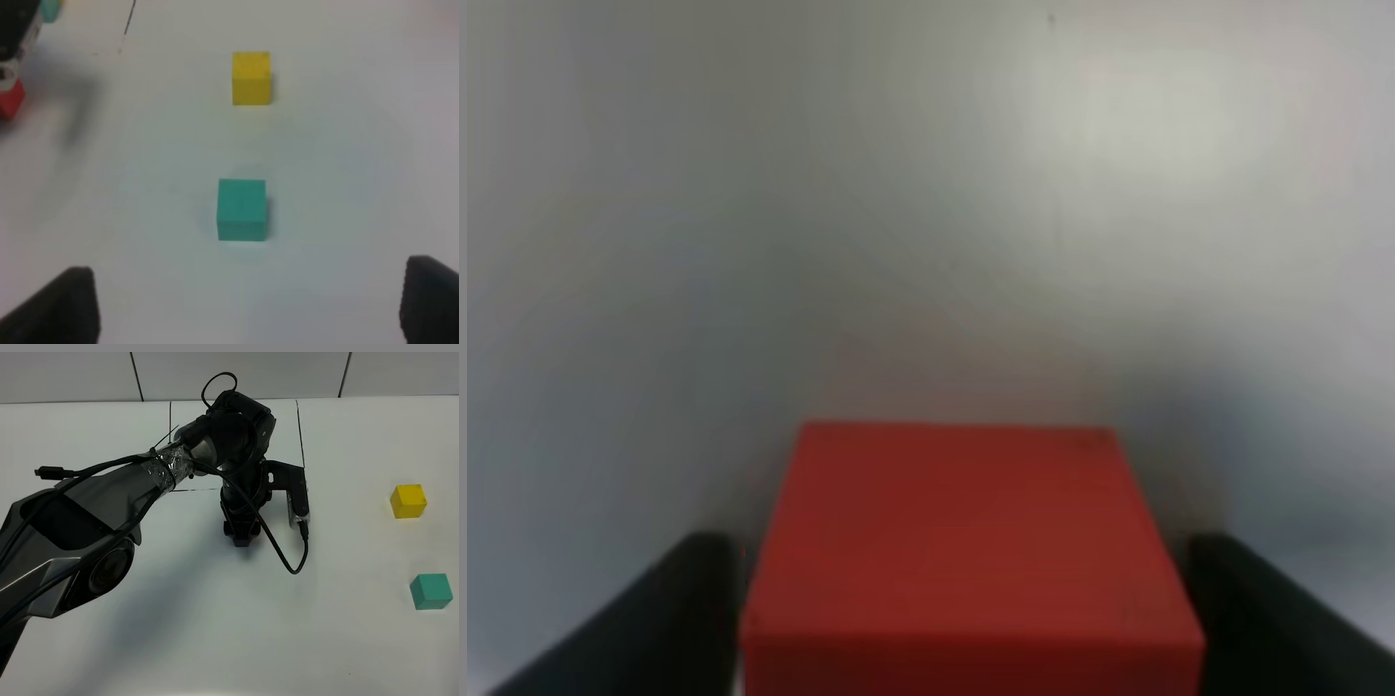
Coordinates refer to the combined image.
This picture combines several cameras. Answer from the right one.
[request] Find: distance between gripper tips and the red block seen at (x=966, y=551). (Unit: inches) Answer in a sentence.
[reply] The distance separating the red block seen at (x=966, y=551) from the fingertips is 1 in.
